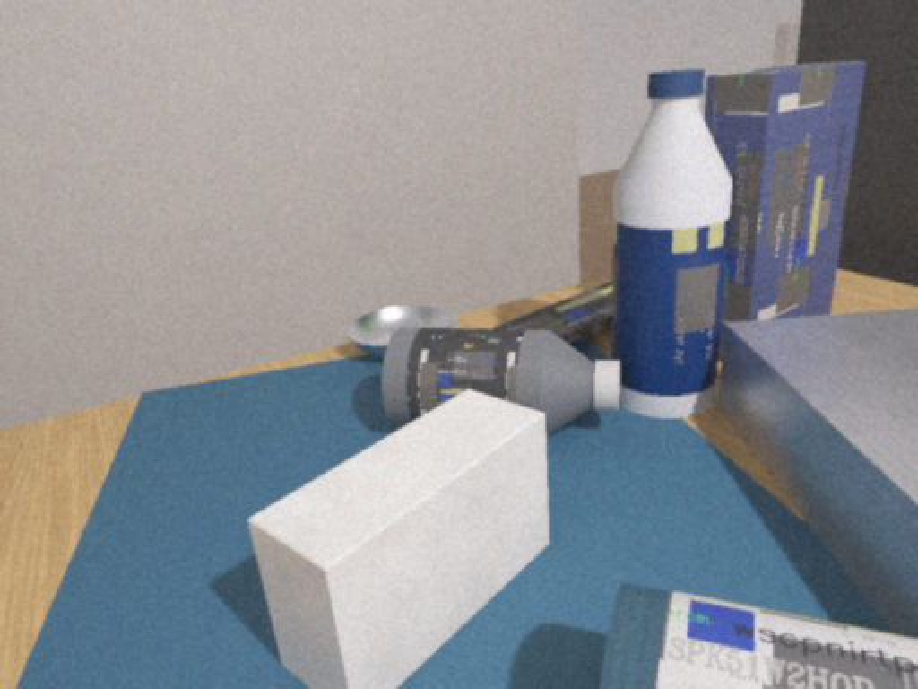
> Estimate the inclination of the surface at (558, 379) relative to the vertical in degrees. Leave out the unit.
26
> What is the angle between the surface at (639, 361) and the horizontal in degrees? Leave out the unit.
90
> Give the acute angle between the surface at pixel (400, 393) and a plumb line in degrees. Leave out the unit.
8
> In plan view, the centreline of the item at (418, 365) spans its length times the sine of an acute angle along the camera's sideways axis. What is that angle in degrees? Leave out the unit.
73
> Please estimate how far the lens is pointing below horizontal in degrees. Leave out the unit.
23
